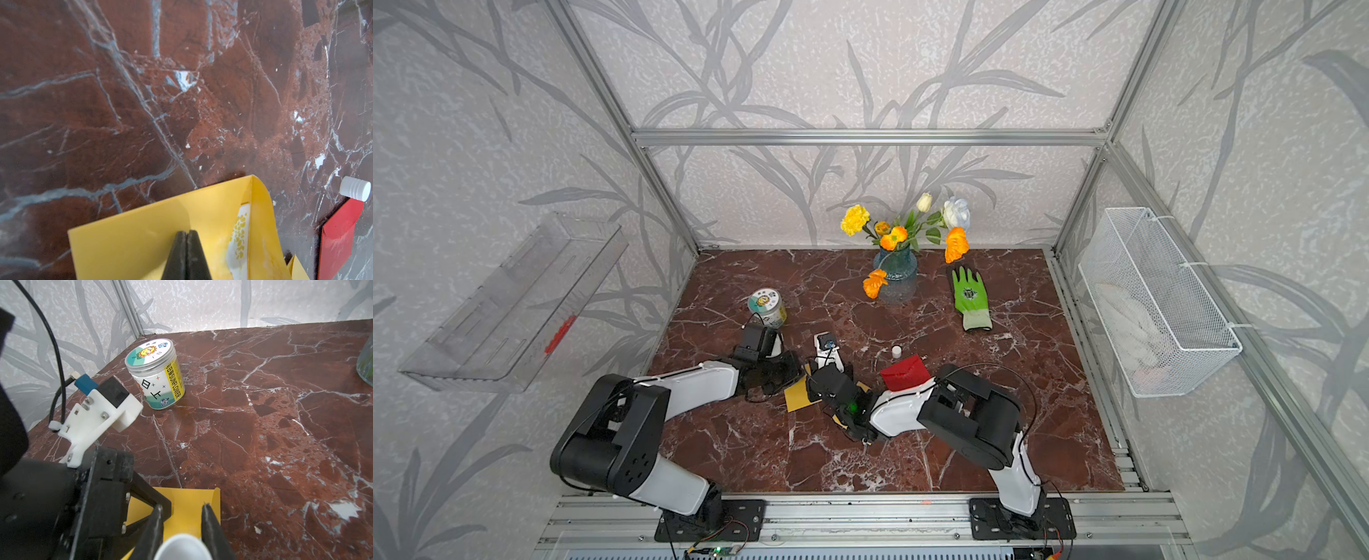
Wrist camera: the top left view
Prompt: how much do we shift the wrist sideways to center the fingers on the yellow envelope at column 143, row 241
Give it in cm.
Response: Best guess: 2.2 cm left.

